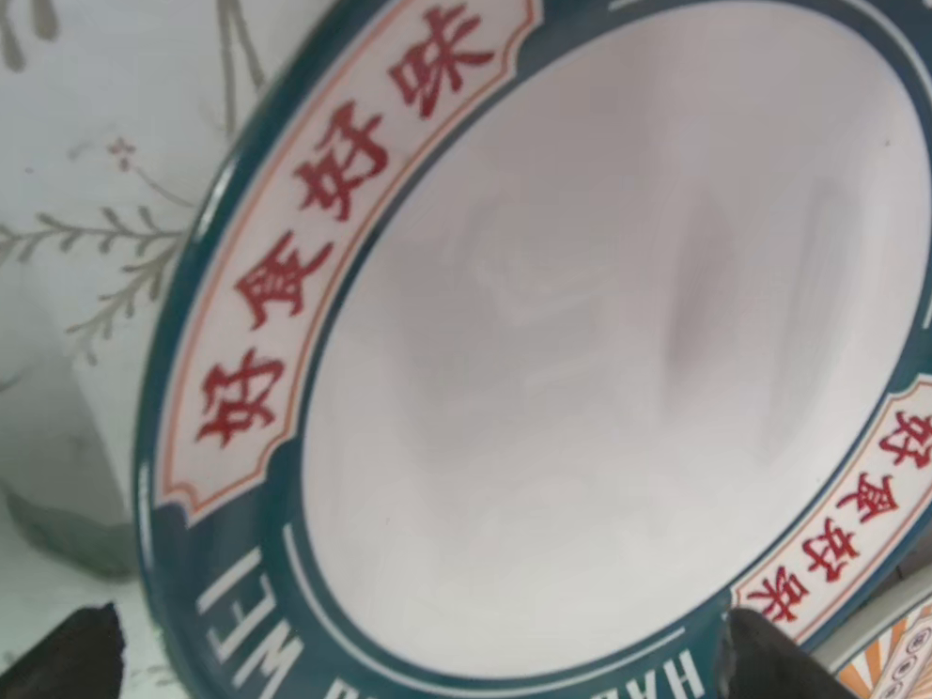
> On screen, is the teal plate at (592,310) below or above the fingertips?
above
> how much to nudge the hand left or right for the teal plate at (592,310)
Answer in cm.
right 2.8 centimetres
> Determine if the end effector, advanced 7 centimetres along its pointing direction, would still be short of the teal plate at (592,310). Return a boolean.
false
